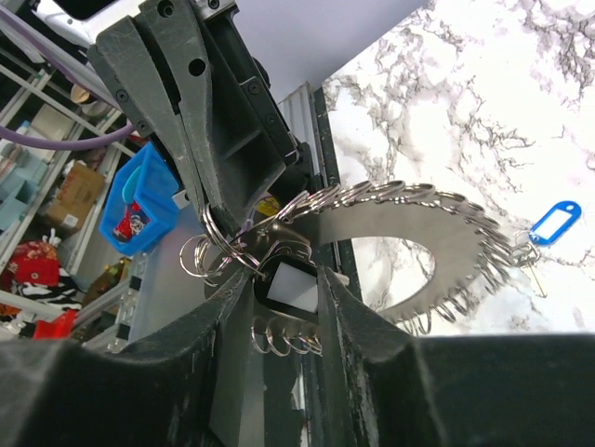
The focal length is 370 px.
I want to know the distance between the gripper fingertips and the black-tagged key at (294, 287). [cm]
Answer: about 1.3cm
